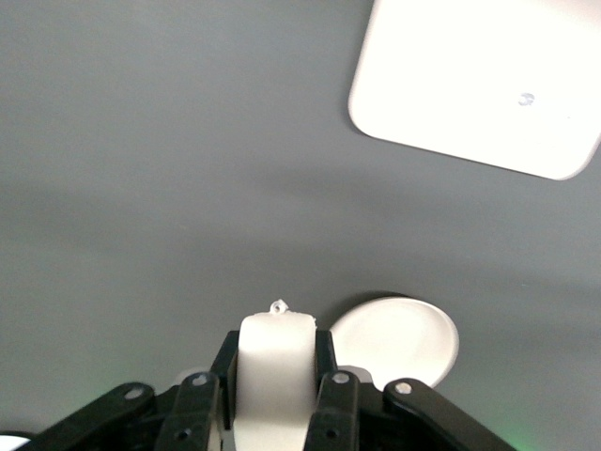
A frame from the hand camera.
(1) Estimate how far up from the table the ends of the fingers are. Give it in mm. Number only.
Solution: 294
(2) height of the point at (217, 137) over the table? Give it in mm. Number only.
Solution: 0
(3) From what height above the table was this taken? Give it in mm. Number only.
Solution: 419
